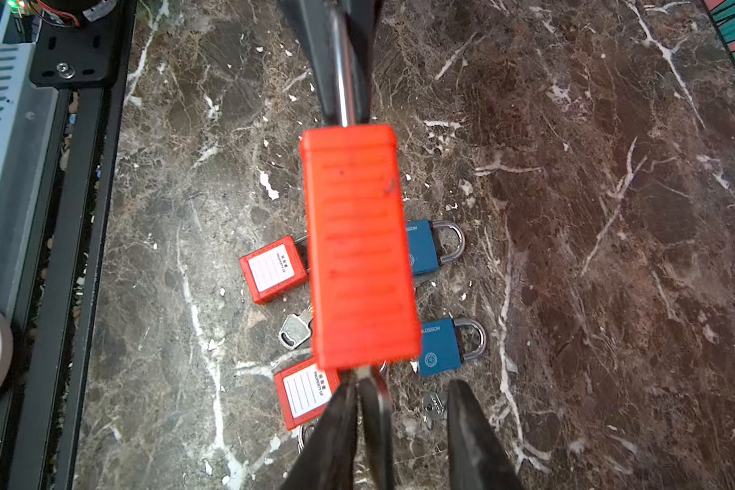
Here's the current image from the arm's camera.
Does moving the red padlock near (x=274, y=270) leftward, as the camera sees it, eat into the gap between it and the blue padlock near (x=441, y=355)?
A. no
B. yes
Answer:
A.
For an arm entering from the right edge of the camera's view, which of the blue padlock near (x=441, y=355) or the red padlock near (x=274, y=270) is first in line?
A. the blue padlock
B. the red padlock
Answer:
A.
